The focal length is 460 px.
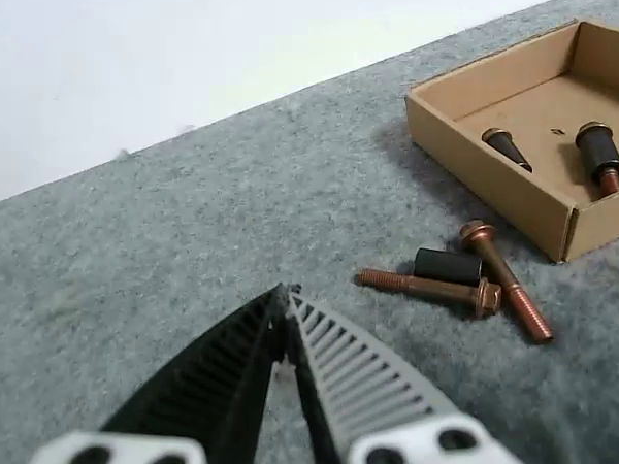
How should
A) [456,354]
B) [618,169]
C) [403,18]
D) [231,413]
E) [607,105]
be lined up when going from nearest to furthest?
[231,413] → [456,354] → [618,169] → [607,105] → [403,18]

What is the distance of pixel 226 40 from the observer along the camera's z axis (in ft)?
1.338

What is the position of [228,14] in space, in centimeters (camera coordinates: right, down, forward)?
(-6.8, -18.4, 39.6)

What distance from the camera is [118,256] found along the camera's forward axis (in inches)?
13.02

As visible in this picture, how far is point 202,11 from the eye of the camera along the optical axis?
1.275 feet

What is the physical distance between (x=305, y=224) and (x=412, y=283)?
0.302 ft

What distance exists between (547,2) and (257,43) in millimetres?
308

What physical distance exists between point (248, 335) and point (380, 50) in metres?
0.410

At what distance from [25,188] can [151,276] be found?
0.680 ft

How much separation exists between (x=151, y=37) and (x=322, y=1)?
15.1 cm

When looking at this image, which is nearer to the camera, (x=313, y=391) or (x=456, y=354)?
(x=313, y=391)

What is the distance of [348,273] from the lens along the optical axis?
0.891 feet

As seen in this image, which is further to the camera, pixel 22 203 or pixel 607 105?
pixel 22 203

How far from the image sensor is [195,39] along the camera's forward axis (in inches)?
15.72

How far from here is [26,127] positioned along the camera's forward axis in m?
0.397

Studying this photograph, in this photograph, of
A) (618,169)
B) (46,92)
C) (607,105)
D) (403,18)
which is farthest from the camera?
(403,18)

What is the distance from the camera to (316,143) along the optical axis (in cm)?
38.2

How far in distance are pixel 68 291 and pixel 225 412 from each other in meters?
0.269

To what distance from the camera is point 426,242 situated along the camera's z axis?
0.905 ft

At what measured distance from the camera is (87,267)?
1.078 ft

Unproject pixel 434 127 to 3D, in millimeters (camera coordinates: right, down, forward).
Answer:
(83, -69, 309)

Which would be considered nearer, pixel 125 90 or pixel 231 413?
pixel 231 413

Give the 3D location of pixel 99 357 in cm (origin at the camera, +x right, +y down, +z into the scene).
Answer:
(-12.0, 7.2, 26.6)
